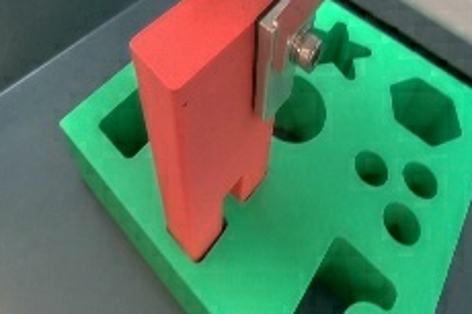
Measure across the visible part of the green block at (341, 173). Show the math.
True size ≈ 24.3 cm
Edges: (180, 300), (459, 81)
Apparent size = √((459 − 180)² + (300 − 81)²) = 355 px
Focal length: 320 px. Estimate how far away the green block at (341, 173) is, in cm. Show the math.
Depth = focal length × true size / apparent size = 320 × 24.3 / 355 = 21.9 cm
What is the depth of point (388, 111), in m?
0.233
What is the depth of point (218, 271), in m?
0.166
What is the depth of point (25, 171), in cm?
25.1
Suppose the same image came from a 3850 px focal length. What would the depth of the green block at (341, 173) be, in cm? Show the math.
Depth = focal length × true size / apparent size = 3850 × 24.3 / 355 = 263.5 cm
